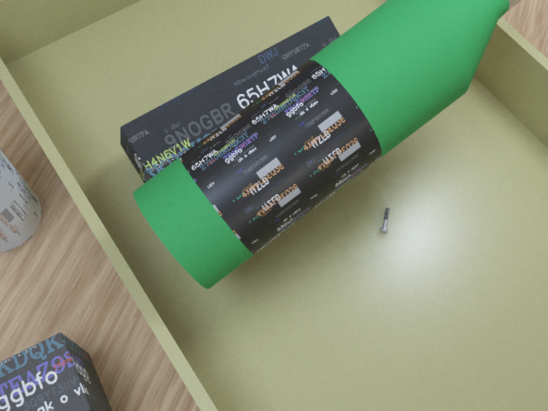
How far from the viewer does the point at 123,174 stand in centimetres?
54.3

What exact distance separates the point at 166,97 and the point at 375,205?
0.229 m

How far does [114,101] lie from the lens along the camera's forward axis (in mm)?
578

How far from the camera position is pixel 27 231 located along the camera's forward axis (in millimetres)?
505

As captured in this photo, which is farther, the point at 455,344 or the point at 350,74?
the point at 455,344

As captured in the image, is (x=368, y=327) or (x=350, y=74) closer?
(x=350, y=74)

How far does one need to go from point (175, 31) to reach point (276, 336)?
335mm

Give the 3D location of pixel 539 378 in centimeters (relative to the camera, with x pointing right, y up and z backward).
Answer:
(20.9, -13.7, -46.7)

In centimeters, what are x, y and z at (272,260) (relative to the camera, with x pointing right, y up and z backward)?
(-0.1, -4.7, -50.7)

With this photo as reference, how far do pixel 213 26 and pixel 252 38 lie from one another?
0.143 ft

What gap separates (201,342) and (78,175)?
0.638 feet

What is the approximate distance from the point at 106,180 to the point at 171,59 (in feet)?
0.483

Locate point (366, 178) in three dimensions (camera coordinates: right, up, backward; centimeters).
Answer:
(8.4, 2.5, -54.3)

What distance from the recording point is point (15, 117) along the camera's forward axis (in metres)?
0.572

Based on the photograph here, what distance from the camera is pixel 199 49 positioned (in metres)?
0.607

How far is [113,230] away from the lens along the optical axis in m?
0.518

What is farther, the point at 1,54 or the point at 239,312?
the point at 1,54

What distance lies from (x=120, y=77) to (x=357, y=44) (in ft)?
0.937

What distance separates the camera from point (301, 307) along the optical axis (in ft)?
1.607

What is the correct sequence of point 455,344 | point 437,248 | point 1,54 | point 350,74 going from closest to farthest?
point 350,74 → point 455,344 → point 437,248 → point 1,54

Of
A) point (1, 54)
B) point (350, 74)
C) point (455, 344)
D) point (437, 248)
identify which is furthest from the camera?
point (1, 54)

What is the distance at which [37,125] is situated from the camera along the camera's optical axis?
48.0cm

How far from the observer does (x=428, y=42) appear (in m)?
0.388
